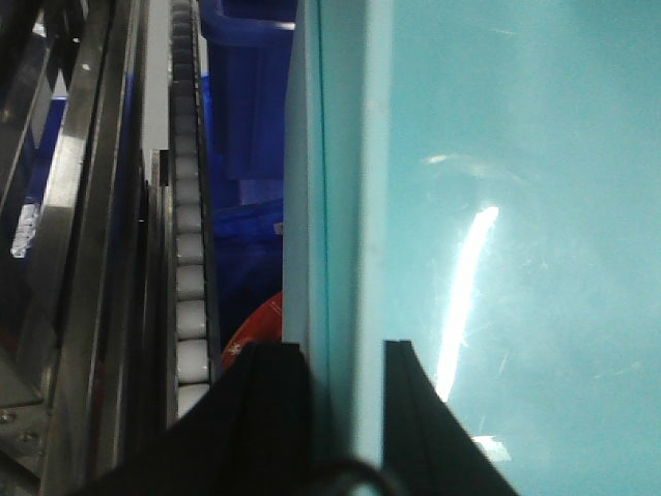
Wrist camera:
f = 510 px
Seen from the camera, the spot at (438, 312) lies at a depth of 8 inches.
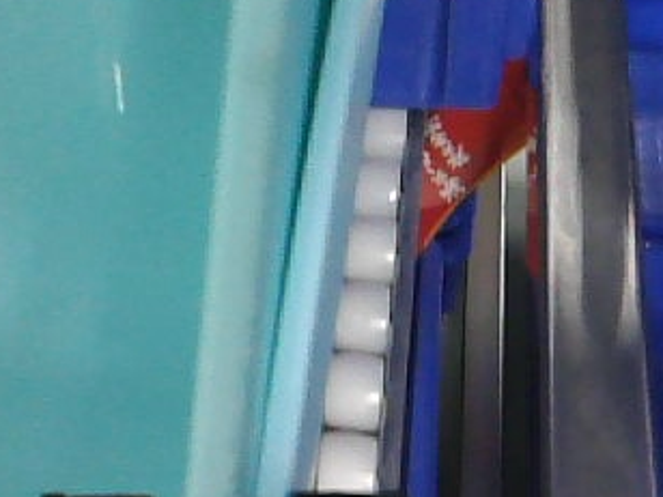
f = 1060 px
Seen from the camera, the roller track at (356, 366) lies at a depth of 18 inches.
